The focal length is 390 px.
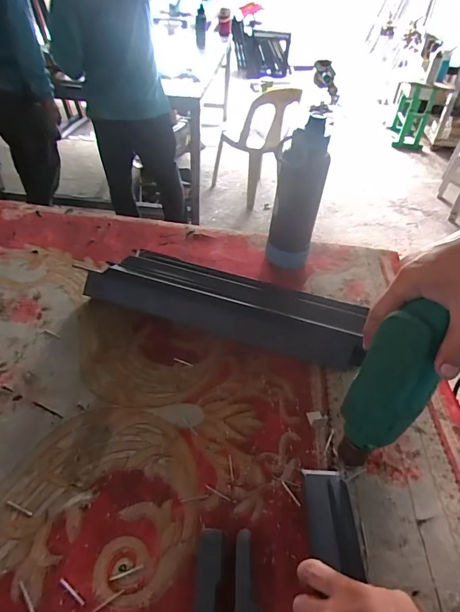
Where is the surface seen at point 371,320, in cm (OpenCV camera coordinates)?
(13.0, 1.4, 36.3)

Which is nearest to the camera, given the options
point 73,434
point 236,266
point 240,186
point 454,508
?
point 454,508

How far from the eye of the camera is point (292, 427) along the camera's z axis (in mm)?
564

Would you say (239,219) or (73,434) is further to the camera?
(239,219)

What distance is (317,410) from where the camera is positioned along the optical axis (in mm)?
587

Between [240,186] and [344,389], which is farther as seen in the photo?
[240,186]

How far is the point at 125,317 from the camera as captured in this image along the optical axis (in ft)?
2.27

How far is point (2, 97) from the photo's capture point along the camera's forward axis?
4.995ft

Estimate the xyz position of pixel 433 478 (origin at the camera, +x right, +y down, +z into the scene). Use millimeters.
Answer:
(262, 222, 507)

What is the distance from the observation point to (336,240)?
2530mm

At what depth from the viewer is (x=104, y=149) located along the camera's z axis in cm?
201.8

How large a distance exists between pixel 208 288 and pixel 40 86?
1383 millimetres

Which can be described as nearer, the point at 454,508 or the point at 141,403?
the point at 454,508

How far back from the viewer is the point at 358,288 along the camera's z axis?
0.82 m

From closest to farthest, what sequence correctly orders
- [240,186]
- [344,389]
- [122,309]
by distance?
[344,389]
[122,309]
[240,186]

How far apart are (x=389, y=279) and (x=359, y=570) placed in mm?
597

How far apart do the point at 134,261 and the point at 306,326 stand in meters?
0.33

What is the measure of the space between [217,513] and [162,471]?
0.09m

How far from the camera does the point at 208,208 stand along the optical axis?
108.27 inches

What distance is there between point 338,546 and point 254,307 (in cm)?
34.0

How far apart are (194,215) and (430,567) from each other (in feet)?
6.69

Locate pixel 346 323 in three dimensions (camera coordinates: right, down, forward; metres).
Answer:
(0.182, 0.027, 0.616)

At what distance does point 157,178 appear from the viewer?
2524 mm
